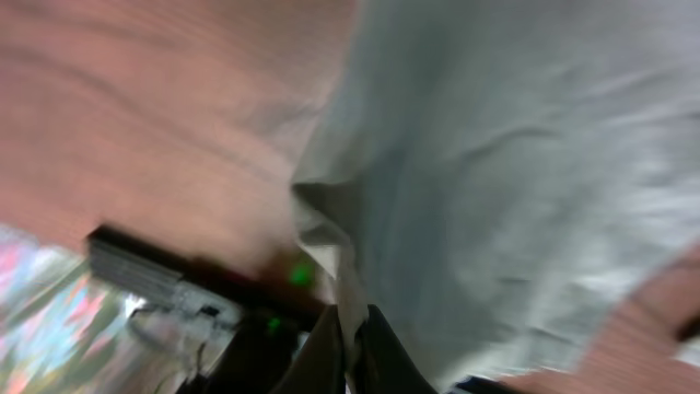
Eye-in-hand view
Q1. Is point (465, 286) at a shallower depth than point (129, 356)? Reply YES or NO.
A1. YES.

Q2. From the camera, how far is point (97, 183)?
A2. Measured from the camera, point (97, 183) is 32.6 cm away.

Q3. Ranking point (23, 289) and point (439, 222) by distance from the camera, which comes out farther?
A3. When point (23, 289) and point (439, 222) are compared by camera distance, the farther is point (23, 289).

